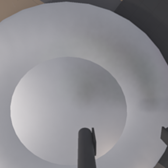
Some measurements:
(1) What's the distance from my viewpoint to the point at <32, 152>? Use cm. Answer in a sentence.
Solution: I'd say 20 cm.
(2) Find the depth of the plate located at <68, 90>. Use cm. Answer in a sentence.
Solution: Its depth is about 18 cm.
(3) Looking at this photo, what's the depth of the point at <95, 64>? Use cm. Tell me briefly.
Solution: Depth: 17 cm.
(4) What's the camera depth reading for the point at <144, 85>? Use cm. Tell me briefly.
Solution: Somewhere near 17 cm.
